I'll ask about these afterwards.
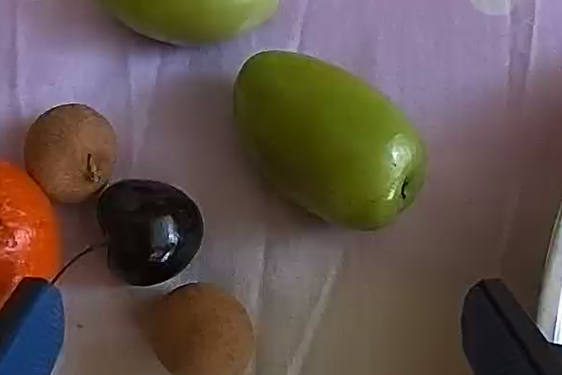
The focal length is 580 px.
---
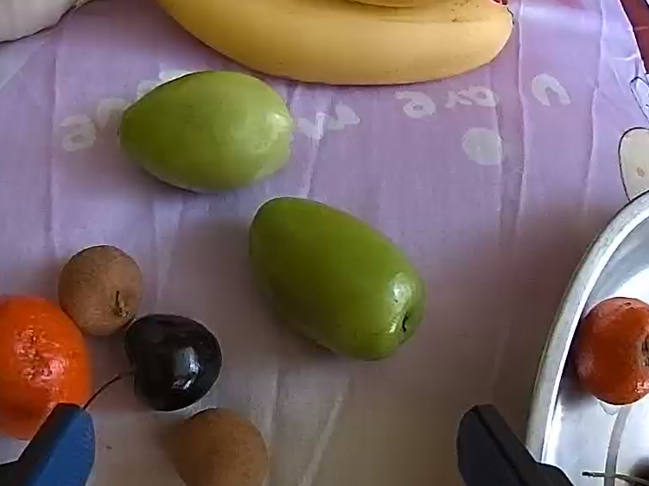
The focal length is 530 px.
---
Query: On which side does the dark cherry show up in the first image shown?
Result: left
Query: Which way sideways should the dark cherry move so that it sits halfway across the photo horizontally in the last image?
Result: right
